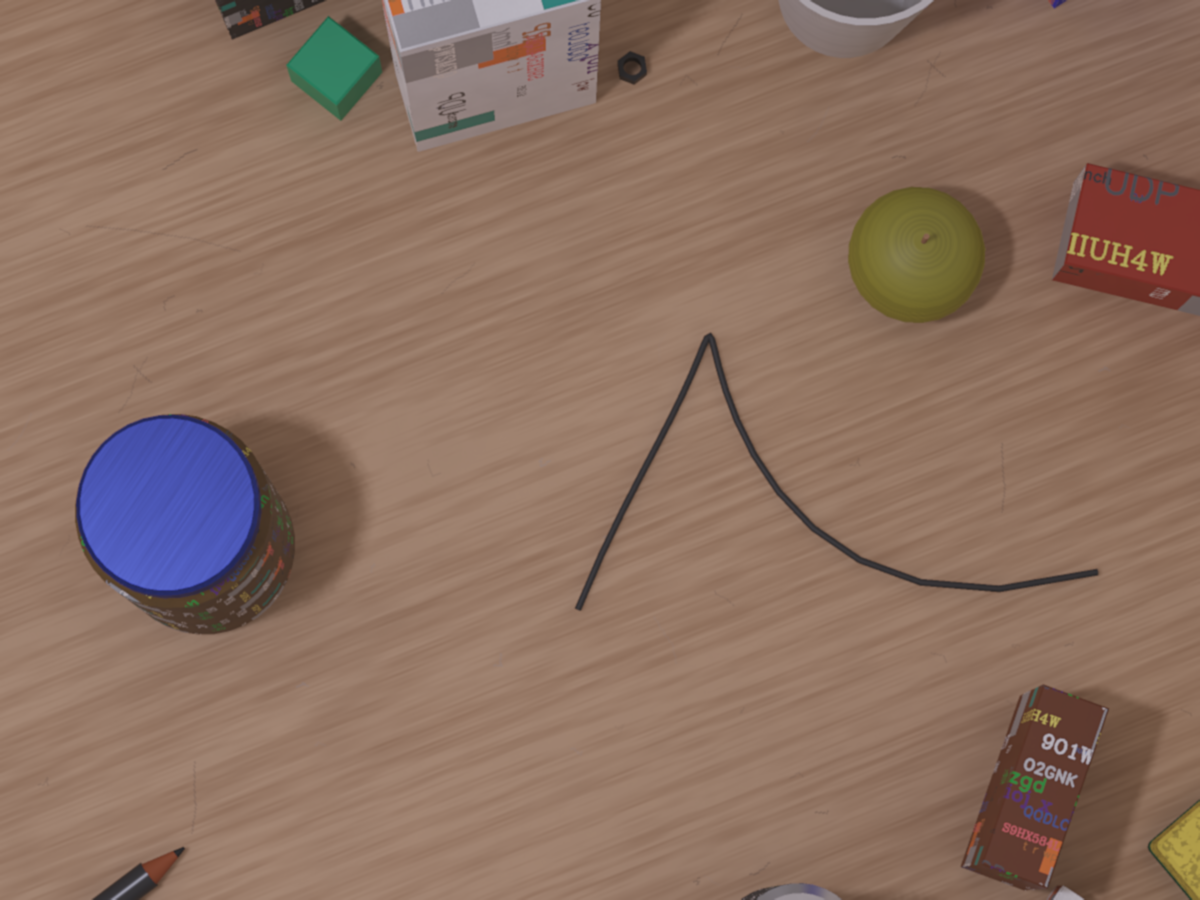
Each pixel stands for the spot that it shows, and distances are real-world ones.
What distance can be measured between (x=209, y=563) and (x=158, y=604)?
3.3 centimetres

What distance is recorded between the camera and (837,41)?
1.41 metres

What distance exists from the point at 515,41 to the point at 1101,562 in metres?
0.36

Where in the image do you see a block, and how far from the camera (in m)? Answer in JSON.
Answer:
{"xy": [334, 68], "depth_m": 1.422}

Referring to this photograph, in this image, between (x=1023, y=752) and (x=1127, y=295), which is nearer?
(x=1023, y=752)

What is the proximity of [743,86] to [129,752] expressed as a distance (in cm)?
41.8

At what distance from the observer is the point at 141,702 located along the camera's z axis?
1408mm

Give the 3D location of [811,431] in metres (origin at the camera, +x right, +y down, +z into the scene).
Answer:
(0.097, -0.009, 1.431)

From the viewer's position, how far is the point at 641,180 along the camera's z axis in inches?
56.98

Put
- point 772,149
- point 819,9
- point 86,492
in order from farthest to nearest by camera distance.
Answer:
point 772,149
point 819,9
point 86,492

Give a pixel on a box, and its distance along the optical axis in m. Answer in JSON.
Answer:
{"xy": [1034, 788], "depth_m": 1.337}

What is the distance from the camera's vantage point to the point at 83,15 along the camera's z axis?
4.775 ft

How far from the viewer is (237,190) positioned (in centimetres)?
144.4

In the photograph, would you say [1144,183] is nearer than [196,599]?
No

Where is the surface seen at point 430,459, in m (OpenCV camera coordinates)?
(-0.078, 0.004, 1.426)

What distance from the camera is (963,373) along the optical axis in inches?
56.53

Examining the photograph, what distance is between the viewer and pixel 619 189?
144.7cm

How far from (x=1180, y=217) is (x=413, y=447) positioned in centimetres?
36.4

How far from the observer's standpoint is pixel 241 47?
145.4 centimetres
